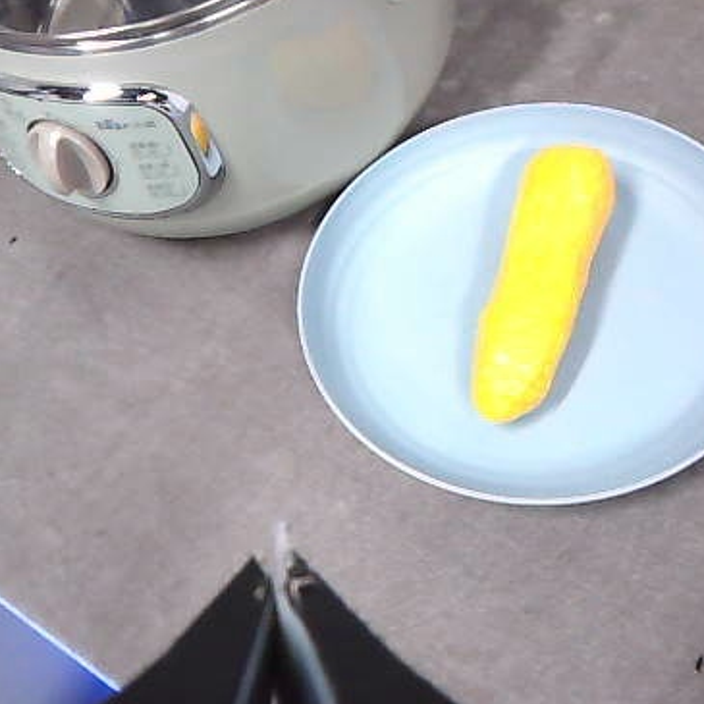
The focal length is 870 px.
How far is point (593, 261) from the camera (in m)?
0.388
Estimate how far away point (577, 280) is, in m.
0.358
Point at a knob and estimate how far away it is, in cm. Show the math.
Location: (72, 161)
Edge pixels: (42, 122), (98, 196)
Size in pixels = √((98 - 42)² + (196 - 122)²) = 93 px
Physical size ≈ 3.8 cm
Distance = focal length · physical size / size in pixels = 870 · 3.8 / 93 = 35.5 cm
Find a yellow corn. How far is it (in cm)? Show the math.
Location: (564, 203)
Edge pixels: (498, 420), (581, 147)
Size in pixels = √((581 - 498)² + (420 - 147)²) = 285 px
Physical size ≈ 12.6 cm
Distance = focal length · physical size / size in pixels = 870 · 12.6 / 285 = 38.5 cm
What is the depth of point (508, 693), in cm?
32.2
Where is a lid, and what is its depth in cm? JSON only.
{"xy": [54, 0], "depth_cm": 44.2}
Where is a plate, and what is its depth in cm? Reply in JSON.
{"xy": [676, 348], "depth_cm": 36.2}
